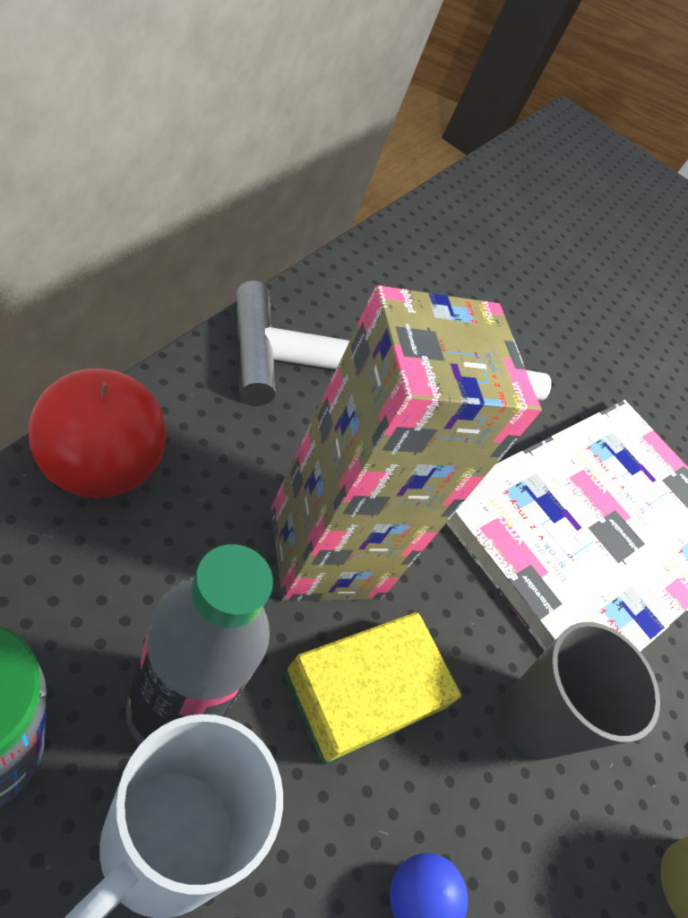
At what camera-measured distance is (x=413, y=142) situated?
8.996 feet

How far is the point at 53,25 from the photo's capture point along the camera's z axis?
588 millimetres

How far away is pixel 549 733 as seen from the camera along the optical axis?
42.7cm

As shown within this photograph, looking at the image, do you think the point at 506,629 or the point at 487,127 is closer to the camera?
the point at 506,629

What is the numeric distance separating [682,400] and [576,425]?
0.585 ft

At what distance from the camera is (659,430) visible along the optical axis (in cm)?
70.3

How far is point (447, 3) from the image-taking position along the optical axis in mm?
2780

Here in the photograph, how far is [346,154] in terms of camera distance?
1.218m

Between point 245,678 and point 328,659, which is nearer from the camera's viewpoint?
point 245,678

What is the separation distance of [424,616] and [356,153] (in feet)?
3.214

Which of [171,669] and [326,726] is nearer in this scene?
[171,669]

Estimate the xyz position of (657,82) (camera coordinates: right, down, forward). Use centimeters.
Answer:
(123.8, -148.6, 289.5)

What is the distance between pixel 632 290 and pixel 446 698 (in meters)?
0.588

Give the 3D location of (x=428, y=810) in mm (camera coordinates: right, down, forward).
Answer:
(49, 203, 423)

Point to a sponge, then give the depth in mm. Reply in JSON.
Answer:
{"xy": [370, 686], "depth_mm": 424}

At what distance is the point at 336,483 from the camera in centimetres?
38.7

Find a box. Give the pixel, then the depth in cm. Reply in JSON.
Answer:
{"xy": [398, 442], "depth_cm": 34.0}

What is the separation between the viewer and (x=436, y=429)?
336 mm

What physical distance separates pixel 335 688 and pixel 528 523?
21.6cm
